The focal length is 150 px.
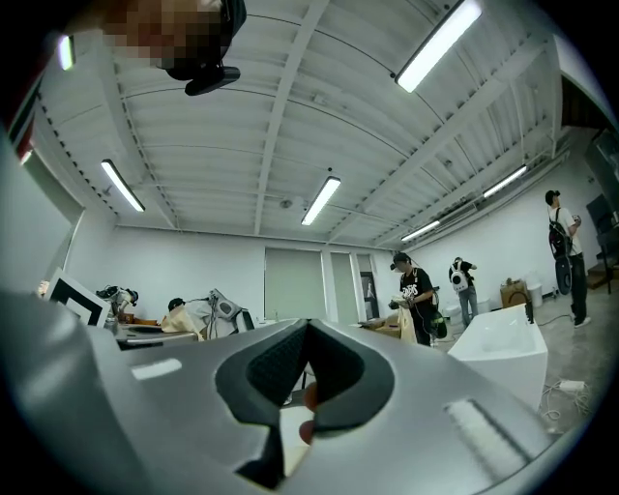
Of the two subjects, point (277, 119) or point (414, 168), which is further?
point (414, 168)

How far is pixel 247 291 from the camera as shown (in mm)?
2790

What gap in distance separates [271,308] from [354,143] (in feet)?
10.592

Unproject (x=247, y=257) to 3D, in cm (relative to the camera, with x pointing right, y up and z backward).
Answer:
(-138.6, -22.5, -304.6)

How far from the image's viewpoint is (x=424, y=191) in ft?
7.591

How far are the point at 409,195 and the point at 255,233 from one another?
3.242 metres

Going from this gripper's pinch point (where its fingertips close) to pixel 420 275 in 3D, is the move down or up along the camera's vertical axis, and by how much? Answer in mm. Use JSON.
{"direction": "down", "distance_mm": 274}

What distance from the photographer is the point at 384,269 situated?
421.8cm

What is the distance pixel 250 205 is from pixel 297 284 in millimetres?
2019

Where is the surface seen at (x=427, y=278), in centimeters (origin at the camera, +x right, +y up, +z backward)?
(137.0, -37.1, -143.4)

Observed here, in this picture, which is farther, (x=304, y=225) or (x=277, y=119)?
(x=304, y=225)

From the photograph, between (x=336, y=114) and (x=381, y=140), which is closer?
(x=336, y=114)

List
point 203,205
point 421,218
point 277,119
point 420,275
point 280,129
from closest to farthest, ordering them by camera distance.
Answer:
point 277,119
point 280,129
point 420,275
point 203,205
point 421,218

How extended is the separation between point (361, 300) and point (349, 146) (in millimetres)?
3586

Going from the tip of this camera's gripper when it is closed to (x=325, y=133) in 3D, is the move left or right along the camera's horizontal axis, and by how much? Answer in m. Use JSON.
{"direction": "right", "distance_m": 0.176}

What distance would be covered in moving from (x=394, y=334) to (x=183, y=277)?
415.4 cm

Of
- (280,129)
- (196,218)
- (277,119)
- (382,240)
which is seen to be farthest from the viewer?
(382,240)

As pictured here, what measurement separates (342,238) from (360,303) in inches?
72.59

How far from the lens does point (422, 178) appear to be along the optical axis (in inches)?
78.92

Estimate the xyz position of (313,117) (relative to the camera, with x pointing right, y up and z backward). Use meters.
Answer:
(0.035, 1.343, -1.216)

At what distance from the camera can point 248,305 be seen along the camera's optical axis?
269.4 centimetres

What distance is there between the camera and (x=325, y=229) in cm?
358.7

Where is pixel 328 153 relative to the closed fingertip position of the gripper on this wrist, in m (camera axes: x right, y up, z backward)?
(0.232, 1.238, -1.539)

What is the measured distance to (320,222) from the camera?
3.246 meters

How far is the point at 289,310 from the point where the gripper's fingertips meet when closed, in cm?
328.5

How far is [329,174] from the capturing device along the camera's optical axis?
1982 mm

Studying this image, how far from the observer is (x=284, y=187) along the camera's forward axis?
215.5 centimetres
